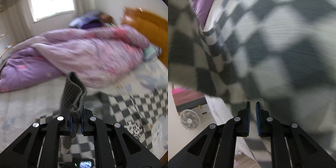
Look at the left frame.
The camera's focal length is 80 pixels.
Depth of the grey-and-white checkered knit cardigan at 141,110 from the viewer?
1. 8 in
2. 15 in
2
camera to the white bed at 22,108 longer than camera to the spot at 129,68?
1. No
2. Yes
1
Where along the depth axis is the spot at 120,70, counting from the camera?
1. 40 in
2. 20 in
2
